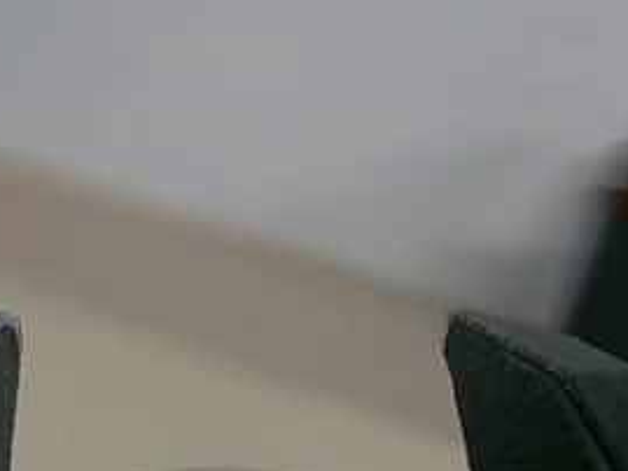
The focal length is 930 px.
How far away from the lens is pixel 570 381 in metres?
0.08

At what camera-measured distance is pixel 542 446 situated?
82 mm

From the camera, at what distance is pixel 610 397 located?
7.9cm

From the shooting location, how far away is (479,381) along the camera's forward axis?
0.324 ft

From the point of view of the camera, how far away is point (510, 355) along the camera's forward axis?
90 mm
